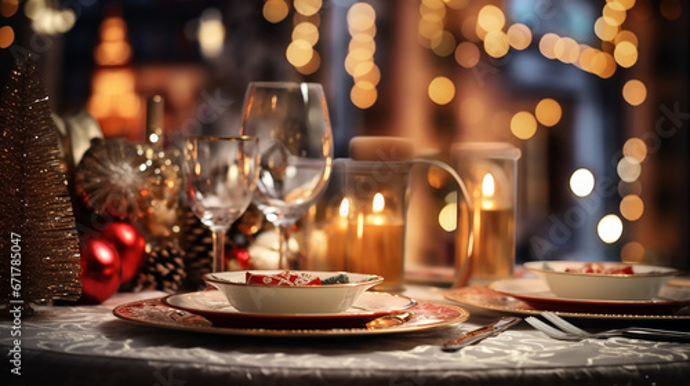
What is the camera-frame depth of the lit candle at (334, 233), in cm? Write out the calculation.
Edge pixels: (339, 198), (335, 271)
True size parallel to the image plane ≈ 11.1 cm
Apparent size = sqrt((339 - 335)^2 + (271 - 198)^2) = 73 px
Focal length ≈ 810 px
Distance from the camera = focal length * true size / apparent size = 810 * 11.1 / 73 = 123.2 cm
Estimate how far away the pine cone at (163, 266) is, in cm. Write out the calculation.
Edge pixels: (137, 275), (186, 275)
True size parallel to the image plane ≈ 7.0 cm
Apparent size = 186 - 137 = 49 px
Distance from the camera = focal length * true size / apparent size = 810 * 7.0 / 49 = 115.7 cm
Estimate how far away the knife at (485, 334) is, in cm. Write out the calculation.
Edge pixels: (442, 350), (519, 318)
True size parallel to the image plane ≈ 7.7 cm
Apparent size = sqrt((519 - 442)^2 + (350 - 318)^2) = 83 px
Distance from the camera = focal length * true size / apparent size = 810 * 7.7 / 83 = 75.1 cm
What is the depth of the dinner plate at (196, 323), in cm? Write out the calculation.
Edge pixels: (114, 316), (468, 318)
True size parallel to the image plane ≈ 32.7 cm
Apparent size = sqrt((468 - 114)^2 + (318 - 316)^2) = 354 px
Distance from the camera = focal length * true size / apparent size = 810 * 32.7 / 354 = 74.8 cm
